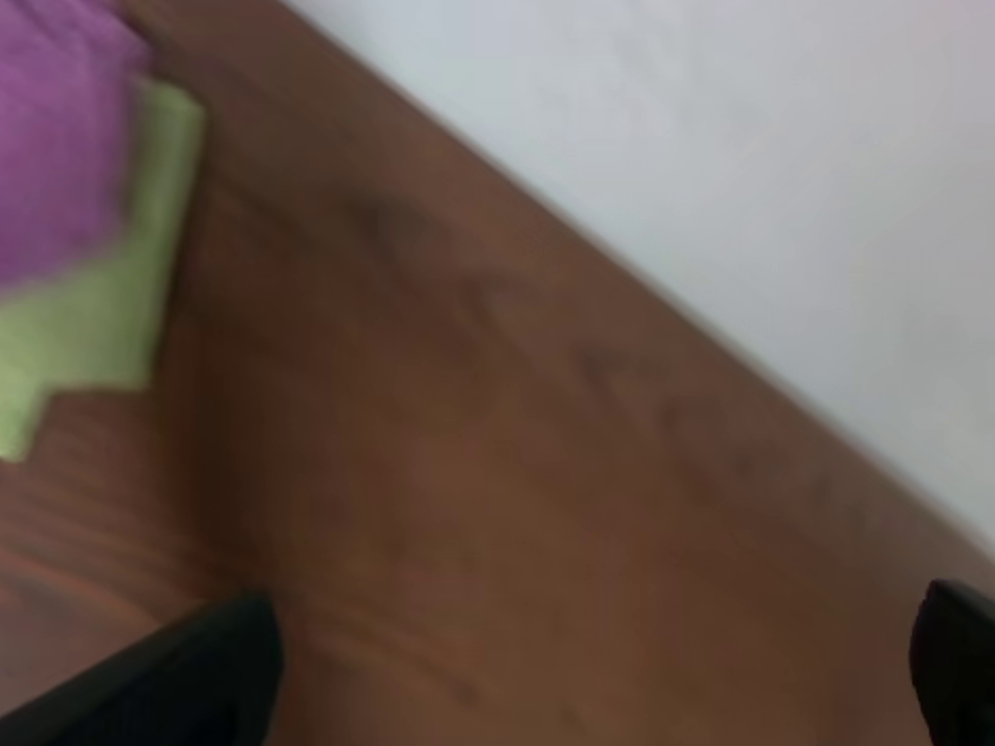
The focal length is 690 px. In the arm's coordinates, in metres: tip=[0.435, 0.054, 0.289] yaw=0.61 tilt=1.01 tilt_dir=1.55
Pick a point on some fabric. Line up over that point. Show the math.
Fabric: pixel (64, 334)
Going straight down, the gripper lands at: (120, 586)
Gap right in the picture ≈ -0.044 m
Gap up in the picture ≈ 0.096 m
Picture right, in the arm's axes = (cos(yaw), sin(yaw)) = (cos(0.61), sin(0.61)) = (0.820, 0.573)
Picture up, in the arm's axes = (-sin(yaw), cos(yaw)) = (-0.573, 0.820)
Move = gap right × picture right + gap up × picture up = -0.044 × (0.820, 0.573) + 0.096 × (-0.573, 0.820) = (-0.091, 0.054) m
Goal = tip + move = (0.435, 0.054) + (-0.091, 0.054) = (0.344, 0.108) m
Length of the move = √((-0.091)² + 0.054²) = 0.106 m
Lined up already (within 0.02 m)? 0.106 ≥ 0.02, so no
